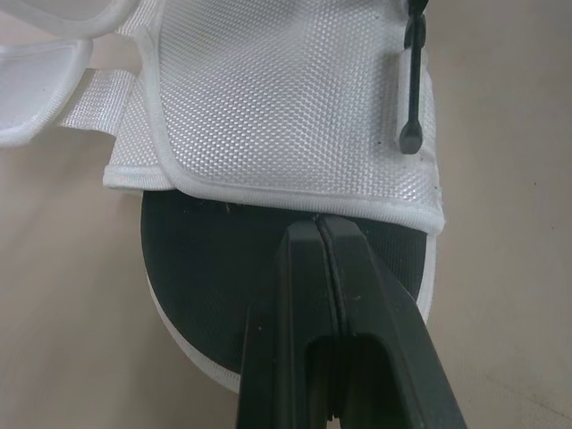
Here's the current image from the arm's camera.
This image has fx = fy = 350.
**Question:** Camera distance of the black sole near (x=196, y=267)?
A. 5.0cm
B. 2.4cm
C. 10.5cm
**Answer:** C.

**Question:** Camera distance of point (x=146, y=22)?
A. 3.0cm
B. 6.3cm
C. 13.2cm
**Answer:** C.

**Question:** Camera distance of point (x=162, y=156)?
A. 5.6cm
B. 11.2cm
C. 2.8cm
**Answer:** B.

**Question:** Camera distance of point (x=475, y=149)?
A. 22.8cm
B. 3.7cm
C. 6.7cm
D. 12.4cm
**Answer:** D.

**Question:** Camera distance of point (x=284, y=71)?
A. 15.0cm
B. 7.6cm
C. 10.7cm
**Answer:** C.

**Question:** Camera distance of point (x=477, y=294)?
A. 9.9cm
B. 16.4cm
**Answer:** A.

